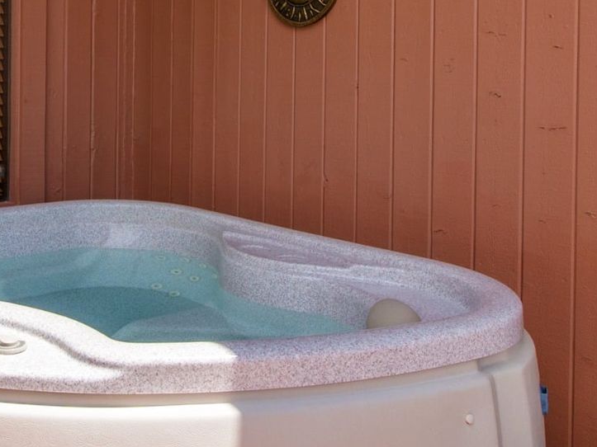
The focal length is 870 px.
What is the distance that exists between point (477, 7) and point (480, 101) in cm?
23

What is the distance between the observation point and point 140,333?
215cm

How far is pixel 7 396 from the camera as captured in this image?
1.18 m

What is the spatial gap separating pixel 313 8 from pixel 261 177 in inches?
21.8

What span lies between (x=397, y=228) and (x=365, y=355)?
1097mm

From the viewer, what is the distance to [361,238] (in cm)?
250

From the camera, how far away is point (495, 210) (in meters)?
2.22

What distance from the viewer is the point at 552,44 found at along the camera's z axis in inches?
82.1

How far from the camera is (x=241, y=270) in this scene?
223cm

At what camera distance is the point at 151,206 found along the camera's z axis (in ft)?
8.68

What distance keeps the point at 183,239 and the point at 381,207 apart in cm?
57

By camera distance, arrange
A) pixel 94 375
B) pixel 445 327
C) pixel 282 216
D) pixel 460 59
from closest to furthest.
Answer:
pixel 94 375
pixel 445 327
pixel 460 59
pixel 282 216

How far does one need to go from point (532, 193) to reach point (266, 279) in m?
0.64

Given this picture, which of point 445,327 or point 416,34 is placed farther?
point 416,34

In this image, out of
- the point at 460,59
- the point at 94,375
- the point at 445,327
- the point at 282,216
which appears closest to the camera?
the point at 94,375

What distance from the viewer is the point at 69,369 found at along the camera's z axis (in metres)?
1.20

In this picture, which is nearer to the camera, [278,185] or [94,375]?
[94,375]

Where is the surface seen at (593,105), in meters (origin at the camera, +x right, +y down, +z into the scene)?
(0.61, -0.26, 2.04)

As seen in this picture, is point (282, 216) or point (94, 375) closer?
point (94, 375)

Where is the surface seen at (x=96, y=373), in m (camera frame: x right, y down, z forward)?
(-0.28, 0.21, 1.19)

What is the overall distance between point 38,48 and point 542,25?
1.63 metres

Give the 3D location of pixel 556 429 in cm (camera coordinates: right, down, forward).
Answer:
(56, 46, 214)

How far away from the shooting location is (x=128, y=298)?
7.86 ft
